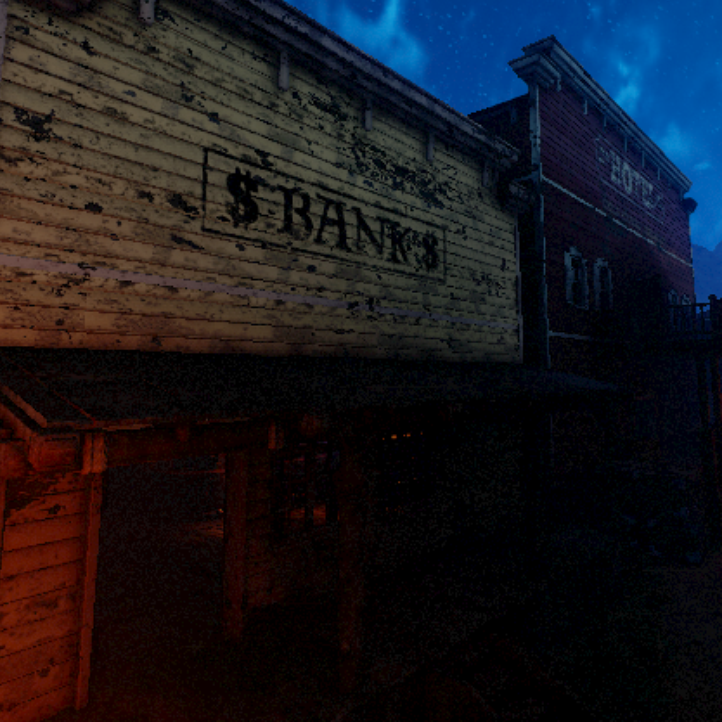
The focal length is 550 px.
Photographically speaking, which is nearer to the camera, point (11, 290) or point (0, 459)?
point (0, 459)

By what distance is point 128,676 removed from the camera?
20.3 feet

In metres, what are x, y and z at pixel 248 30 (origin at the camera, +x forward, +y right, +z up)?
(6.84, -1.45, 4.31)

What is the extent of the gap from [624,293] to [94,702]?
17171 millimetres

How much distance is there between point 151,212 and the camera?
6.09 meters

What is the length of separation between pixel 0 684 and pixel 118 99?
5.55 metres

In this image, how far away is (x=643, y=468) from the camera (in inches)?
512

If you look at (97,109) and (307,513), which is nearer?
(97,109)

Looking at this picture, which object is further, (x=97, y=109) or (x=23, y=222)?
(x=97, y=109)

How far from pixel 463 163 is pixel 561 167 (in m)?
5.29

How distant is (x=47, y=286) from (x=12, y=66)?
2083 mm

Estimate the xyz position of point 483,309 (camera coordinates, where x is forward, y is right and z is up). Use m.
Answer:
(11.03, 2.51, 1.09)

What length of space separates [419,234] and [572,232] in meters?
7.15

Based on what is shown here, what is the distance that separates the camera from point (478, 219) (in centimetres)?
1097

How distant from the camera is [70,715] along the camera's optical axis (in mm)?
5477

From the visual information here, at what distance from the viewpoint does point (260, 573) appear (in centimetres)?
714

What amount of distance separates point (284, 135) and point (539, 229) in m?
8.07

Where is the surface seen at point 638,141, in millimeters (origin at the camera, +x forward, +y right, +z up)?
(19017, 10234, 8127)

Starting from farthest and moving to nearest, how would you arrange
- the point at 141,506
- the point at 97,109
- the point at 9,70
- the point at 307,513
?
the point at 141,506 → the point at 307,513 → the point at 97,109 → the point at 9,70

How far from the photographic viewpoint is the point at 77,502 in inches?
221

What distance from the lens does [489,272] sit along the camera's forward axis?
36.8ft

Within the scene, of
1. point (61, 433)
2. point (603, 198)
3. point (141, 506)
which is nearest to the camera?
point (61, 433)

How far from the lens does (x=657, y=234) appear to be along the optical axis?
2083 centimetres
